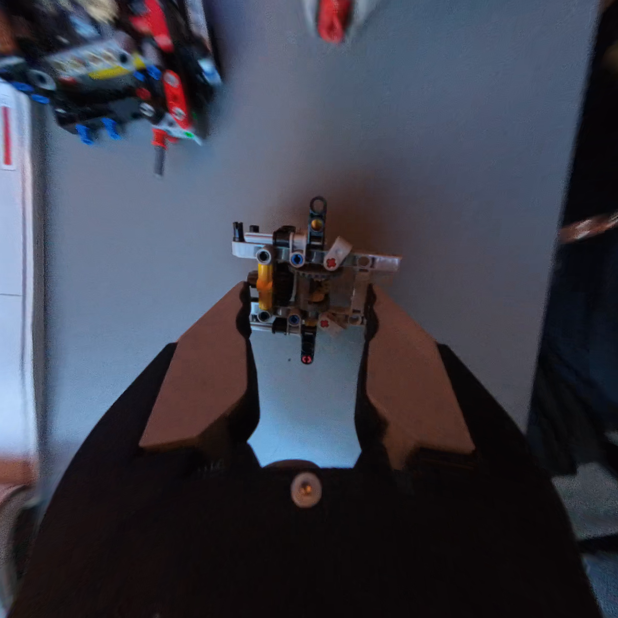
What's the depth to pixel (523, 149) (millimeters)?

165 millimeters.

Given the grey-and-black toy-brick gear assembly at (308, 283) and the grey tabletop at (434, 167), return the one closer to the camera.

The grey-and-black toy-brick gear assembly.

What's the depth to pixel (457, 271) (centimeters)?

17 centimeters.

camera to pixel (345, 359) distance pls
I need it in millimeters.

176 millimeters.

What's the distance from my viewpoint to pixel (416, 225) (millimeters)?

168 millimeters.

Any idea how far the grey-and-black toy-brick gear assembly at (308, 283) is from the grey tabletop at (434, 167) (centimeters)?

12 centimeters.

